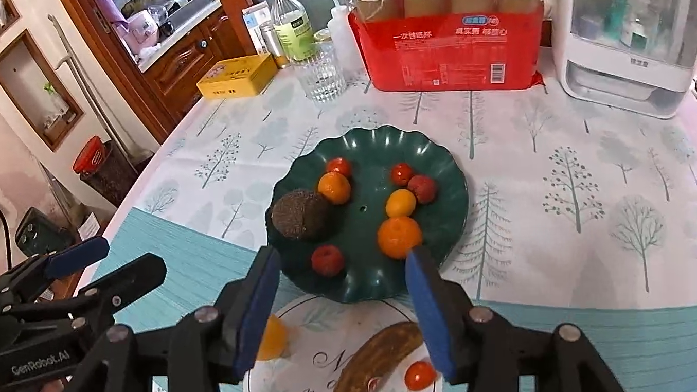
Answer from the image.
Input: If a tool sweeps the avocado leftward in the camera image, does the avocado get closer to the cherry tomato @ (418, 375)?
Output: no
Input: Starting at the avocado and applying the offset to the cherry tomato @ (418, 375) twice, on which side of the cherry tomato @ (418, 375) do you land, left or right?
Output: right
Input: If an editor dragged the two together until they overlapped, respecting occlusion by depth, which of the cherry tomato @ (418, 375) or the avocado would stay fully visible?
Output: the cherry tomato
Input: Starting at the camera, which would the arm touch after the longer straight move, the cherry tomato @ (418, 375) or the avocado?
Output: the avocado
